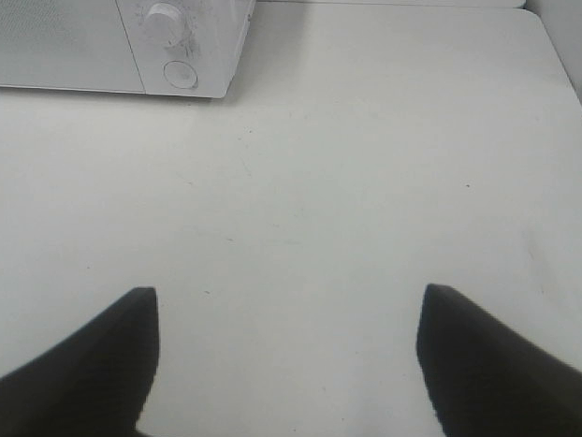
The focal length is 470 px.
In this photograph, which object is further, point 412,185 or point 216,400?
point 412,185

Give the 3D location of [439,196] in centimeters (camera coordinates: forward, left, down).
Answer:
(45.6, -14.4, -2.1)

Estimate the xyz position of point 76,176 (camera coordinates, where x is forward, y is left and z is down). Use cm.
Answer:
(47.8, 21.9, -4.3)

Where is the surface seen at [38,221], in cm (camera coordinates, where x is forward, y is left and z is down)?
(44.4, 23.8, 0.2)

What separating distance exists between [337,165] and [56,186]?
11.18 inches

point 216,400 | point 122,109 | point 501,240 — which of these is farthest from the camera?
point 122,109

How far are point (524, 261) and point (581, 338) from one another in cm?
7.2

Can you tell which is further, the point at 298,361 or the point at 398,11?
the point at 398,11

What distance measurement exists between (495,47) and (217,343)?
0.517m

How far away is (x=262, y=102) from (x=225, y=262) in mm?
222

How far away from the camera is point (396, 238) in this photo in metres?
0.427

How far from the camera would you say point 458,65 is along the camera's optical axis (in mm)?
588

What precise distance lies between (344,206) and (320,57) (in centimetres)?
24.9

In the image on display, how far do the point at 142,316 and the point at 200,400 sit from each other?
26.3 cm

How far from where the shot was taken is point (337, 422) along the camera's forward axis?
33.4cm

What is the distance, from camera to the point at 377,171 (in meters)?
0.477

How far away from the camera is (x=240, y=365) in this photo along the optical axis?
0.358 m

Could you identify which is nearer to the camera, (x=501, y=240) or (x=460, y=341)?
(x=460, y=341)

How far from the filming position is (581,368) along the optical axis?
0.355m

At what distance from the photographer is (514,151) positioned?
493 millimetres

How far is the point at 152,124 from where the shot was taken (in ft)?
1.723

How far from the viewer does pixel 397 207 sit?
1.471 feet

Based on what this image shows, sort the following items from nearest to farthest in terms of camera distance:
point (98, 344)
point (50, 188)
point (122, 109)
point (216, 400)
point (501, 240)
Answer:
point (98, 344), point (216, 400), point (501, 240), point (50, 188), point (122, 109)
